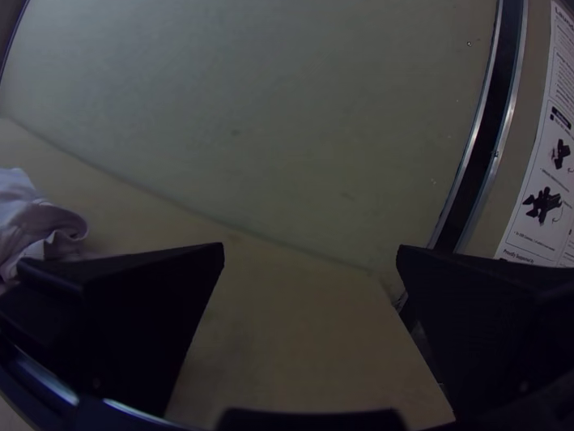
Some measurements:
Tell me the distance from the viewpoint to the point at <440, 196>. Reply in plain English.
Answer:
The camera is 559 mm from the point at <440, 196>.
How far into the scene is the point at <188, 44>, counting from the camera? Reply in plain English.
Answer:
484 mm or so.
Is the point at <423, 213> further away from the camera than the point at <181, 240>?
Answer:
yes
Range to the point at <95, 192>? Reply in plain English.
Answer:
437 mm.
depth from camera for the point at <486, 151>
Reply in plain English.
Answer:
518 mm, roughly.
Depth to the point at <389, 120>, please. Reply in plain English.
Answer:
About 518 mm.
